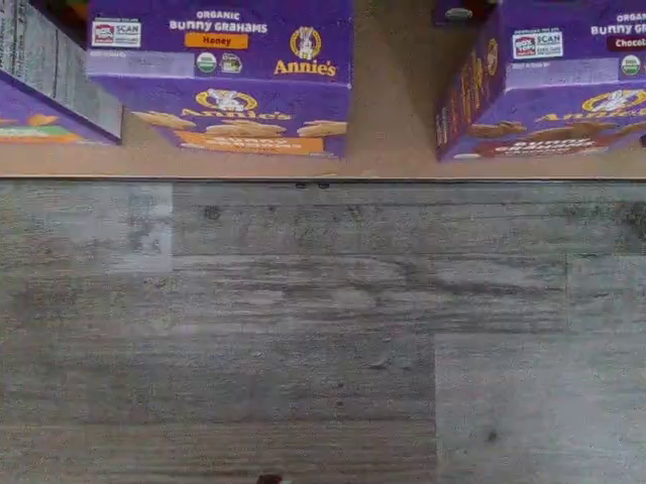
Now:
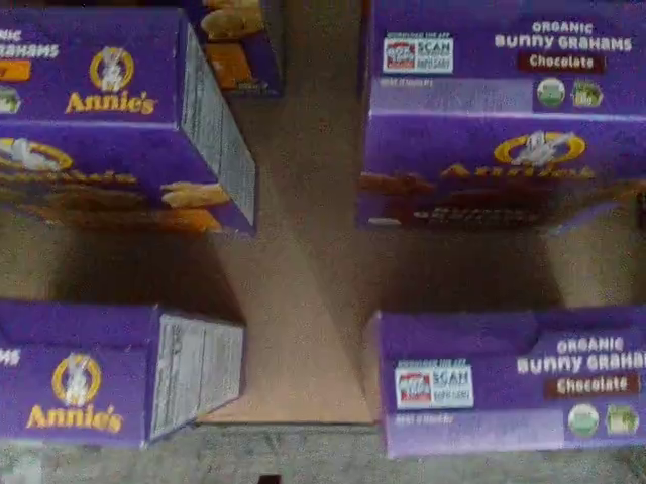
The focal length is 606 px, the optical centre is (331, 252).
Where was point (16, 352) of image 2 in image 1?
[263, 26]
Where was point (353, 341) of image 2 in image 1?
[428, 116]
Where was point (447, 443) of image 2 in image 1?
[544, 82]
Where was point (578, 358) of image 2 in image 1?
[630, 26]
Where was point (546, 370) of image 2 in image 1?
[609, 34]
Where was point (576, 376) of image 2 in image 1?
[628, 38]
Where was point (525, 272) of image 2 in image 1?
hidden
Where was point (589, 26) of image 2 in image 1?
out of view
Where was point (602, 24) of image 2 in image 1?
out of view
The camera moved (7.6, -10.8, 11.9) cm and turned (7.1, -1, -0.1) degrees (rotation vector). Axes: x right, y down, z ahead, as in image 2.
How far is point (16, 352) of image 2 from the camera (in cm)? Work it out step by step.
Match in image 1: (263, 26)
Lens distortion: small
With the camera's turn undone = (263, 26) rotated by (-7.1, 1, 0.1) degrees = (276, 108)
Shift in x = 276 − 16 = 260 px
Pixels from centre = 276 − 331 = -55 px
Depth = (focal length × move right − pixels from centre × move ahead) / shift = (606 × 7.6 − (-55) × 11.9) / 260 = (4605.6 − (-654.5)) / 260 = 5260.1 / 260 = 20.2 cm
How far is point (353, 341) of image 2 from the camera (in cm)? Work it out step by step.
Match in image 1: (428, 116)
Lens distortion: small
With the camera's turn undone = (428, 116) rotated by (-7.1, 1, 0.1) degrees = (437, 193)
Shift in y = 193 − 341 = -148 px
Pixels from centre = 193 − 252 = -59 px
Depth = (focal length × move down − pixels from centre × move ahead) / shift = (606 × (-10.8) − (-59) × 11.9) / (-148) = (-6544.8 − (-702.1)) / (-148) = -5842.7 / (-148) = 39.5 cm
